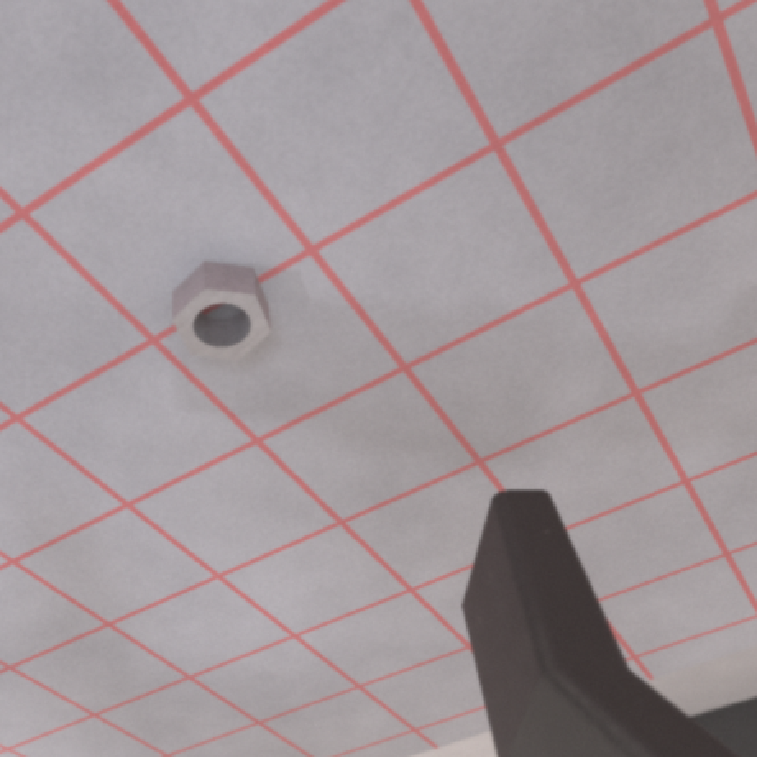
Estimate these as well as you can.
how far from the nut at pixel (220, 330) are the gripper tips right now
Measure in cm. Answer: 4
what's the side-to-side gap from the fingers to the spot at (378, 532)
Measure in cm. Count right as positive. Answer: +4
How far forward, along the gripper's axis, is the spot at (378, 532) from the tips of the jaws in cm? Answer: 5
